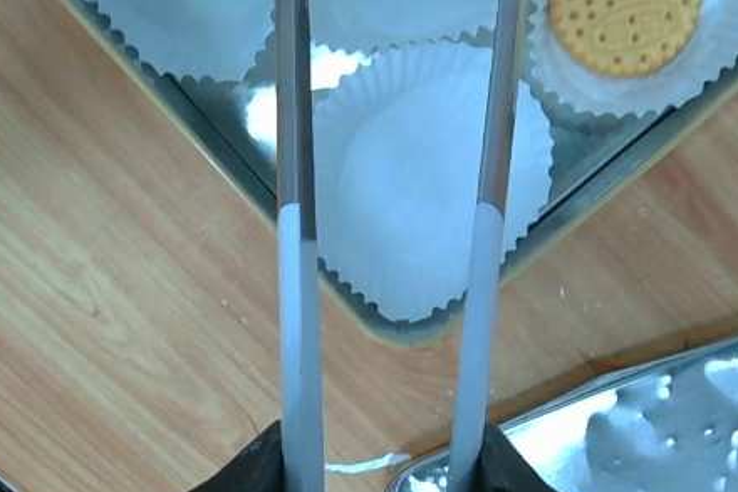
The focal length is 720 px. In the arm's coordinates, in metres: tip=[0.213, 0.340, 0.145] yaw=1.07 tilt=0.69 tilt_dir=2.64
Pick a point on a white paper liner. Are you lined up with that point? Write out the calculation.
White paper liner: pixel (400, 116)
Spot straight below the gripper: (399, 350)
Offset right in the image ≈ 0.000 m
Offset up in the image ≈ 0.077 m
Image right, in the arm's axes = (cos(yaw), sin(yaw)) = (cos(1.07), sin(1.07)) = (0.480, 0.877)
Image up, in the arm's axes = (-sin(yaw), cos(yaw)) = (-0.877, 0.480)
Move = offset right × image right + offset up × image up = 0.000 × (0.480, 0.877) + 0.077 × (-0.877, 0.480) = (-0.068, 0.037) m
New position = tip + move = (0.213, 0.340) + (-0.068, 0.037) = (0.145, 0.377) m
Distance to move = √((-0.068)² + 0.037²) = 0.077 m
Lined up (within 0.02 m)? 0.077 ≥ 0.02, so no
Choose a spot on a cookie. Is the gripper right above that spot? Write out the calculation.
Cookie: pixel (623, 2)
Spot straight below the gripper: (399, 350)
Offset right in the image ≈ 0.072 m
Offset up in the image ≈ 0.112 m
Image right, in the arm's axes = (cos(yaw), sin(yaw)) = (cos(1.07), sin(1.07)) = (0.480, 0.877)
Image up, in the arm's axes = (-sin(yaw), cos(yaw)) = (-0.877, 0.480)
Move = offset right × image right + offset up × image up = 0.072 × (0.480, 0.877) + 0.112 × (-0.877, 0.480) = (-0.064, 0.117) m
New position = tip + move = (0.213, 0.340) + (-0.064, 0.117) = (0.149, 0.457) m
Distance to move = √((-0.064)² + 0.117²) = 0.133 m
Lined up (within 0.02 m)? 0.133 ≥ 0.02, so no
